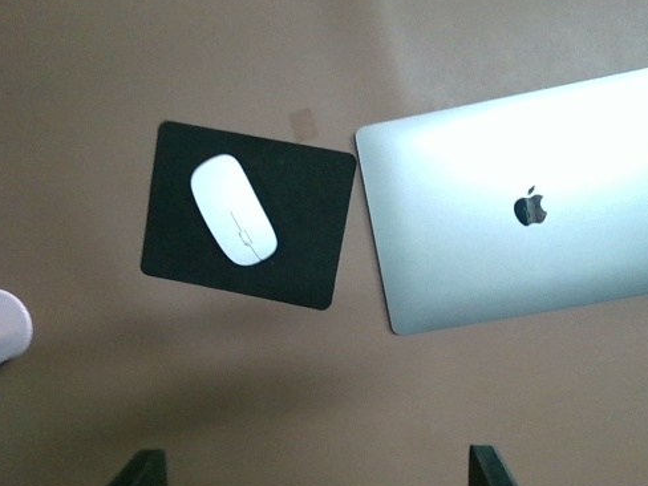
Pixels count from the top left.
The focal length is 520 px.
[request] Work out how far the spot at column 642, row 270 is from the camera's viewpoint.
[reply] 47.7 centimeters.
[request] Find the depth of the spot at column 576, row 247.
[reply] 48.4 centimeters.
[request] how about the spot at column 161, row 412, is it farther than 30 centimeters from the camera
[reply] Yes.
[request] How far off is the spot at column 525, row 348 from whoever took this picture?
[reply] 50.5 centimeters.
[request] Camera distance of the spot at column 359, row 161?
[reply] 51.3 centimeters.
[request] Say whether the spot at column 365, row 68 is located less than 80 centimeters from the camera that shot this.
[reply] Yes.
